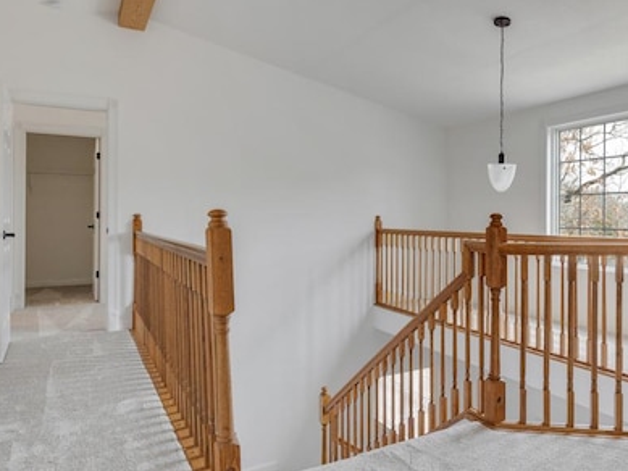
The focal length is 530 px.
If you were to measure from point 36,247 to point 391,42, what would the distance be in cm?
603

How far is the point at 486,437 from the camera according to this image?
232 cm

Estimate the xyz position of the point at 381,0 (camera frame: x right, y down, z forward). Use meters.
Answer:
(0.51, -1.74, 3.95)

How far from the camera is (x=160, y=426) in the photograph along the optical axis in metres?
2.64

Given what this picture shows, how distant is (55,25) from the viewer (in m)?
4.92

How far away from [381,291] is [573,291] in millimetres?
3946

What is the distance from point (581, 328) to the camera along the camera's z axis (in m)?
4.66

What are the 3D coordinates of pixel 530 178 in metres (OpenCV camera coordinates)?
(2.31, -0.62, 5.42)

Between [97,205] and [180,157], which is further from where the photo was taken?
[97,205]

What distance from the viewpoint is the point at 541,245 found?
2.34 m

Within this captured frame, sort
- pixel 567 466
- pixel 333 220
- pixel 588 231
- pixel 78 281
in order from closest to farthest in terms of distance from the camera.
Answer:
pixel 567 466
pixel 588 231
pixel 333 220
pixel 78 281

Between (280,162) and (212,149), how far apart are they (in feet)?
2.36

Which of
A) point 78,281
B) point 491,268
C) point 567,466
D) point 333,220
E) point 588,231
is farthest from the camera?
point 78,281

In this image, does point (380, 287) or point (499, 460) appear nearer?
point (499, 460)

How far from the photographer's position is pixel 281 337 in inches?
228

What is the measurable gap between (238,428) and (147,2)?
4028mm

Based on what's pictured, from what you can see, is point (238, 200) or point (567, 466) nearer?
point (567, 466)

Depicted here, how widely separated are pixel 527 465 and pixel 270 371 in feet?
13.0

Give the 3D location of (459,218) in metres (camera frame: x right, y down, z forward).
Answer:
(1.85, -0.22, 6.55)

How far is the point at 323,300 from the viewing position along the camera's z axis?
601 cm

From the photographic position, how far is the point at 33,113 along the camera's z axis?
6389mm

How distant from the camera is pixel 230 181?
5.54 meters

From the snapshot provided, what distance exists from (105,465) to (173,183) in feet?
11.1
